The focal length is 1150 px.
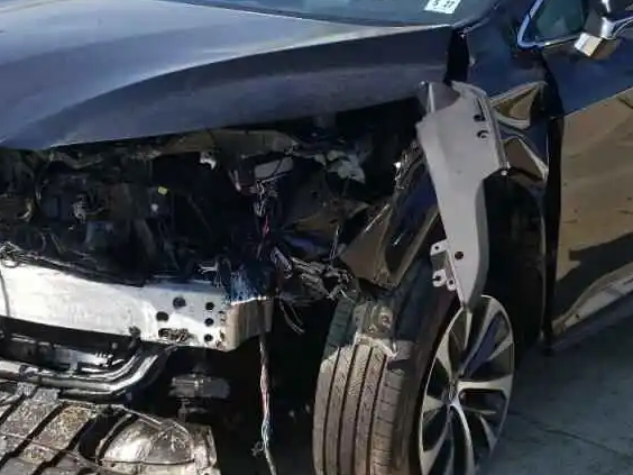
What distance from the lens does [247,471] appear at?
350 centimetres

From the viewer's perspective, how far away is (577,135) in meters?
3.39

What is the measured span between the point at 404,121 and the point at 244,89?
425 millimetres

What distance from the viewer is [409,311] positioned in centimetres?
295

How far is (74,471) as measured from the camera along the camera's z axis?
293 cm

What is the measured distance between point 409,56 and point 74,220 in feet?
3.15

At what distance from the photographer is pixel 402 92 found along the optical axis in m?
2.78

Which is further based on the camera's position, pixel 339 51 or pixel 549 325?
pixel 549 325

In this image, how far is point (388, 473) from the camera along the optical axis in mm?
3027

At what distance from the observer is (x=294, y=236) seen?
2.86 m

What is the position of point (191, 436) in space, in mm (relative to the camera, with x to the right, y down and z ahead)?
(-320, 507, 2973)

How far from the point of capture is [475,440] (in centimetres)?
345

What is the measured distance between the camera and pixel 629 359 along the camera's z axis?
14.5 ft

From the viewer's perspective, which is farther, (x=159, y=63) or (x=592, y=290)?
(x=592, y=290)

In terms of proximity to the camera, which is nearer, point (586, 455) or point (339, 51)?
point (339, 51)

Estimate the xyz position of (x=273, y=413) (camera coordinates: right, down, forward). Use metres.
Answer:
(-0.12, 0.48, 3.15)

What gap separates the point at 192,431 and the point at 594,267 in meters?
1.41

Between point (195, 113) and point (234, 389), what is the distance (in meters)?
0.81

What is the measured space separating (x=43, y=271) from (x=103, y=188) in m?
0.26

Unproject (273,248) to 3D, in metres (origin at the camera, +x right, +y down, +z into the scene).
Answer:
(-0.11, 0.03, 2.86)

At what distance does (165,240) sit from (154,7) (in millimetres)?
1059
